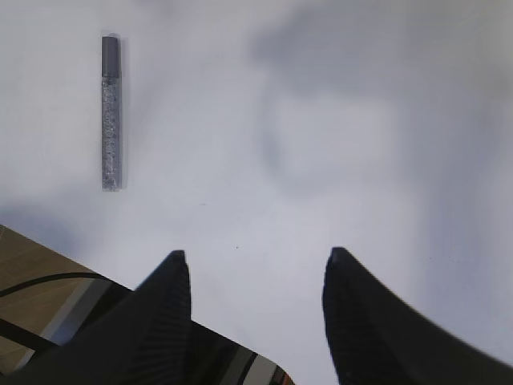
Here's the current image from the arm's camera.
Operator: which way to nudge the arm for the dark cap located at [111, 64], left or right
Robot: left
Operator: What's the approach-axis offset to the dark cap located at [111, 64] from the fingertips? Round it.
Robot: 25 cm
